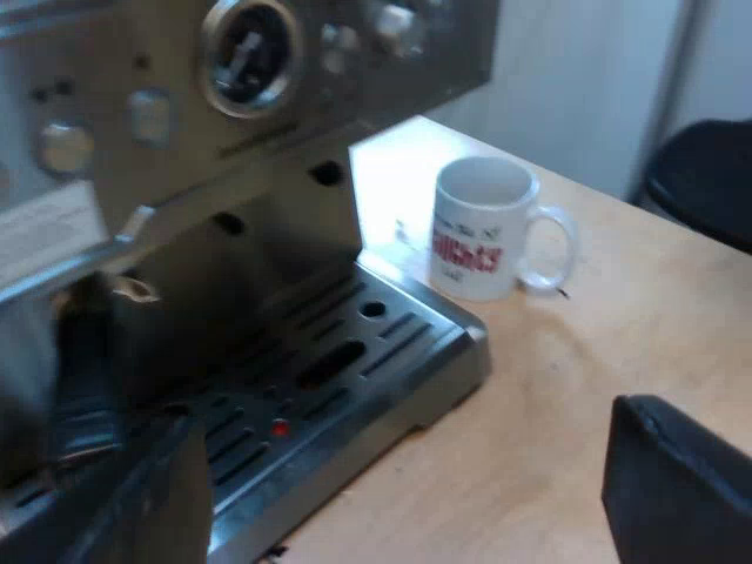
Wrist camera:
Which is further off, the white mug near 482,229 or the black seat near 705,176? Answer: the black seat
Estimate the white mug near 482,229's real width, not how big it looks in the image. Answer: 11.1 centimetres
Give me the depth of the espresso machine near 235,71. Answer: 25.8 centimetres
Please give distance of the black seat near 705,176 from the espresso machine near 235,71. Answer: 101.8 centimetres
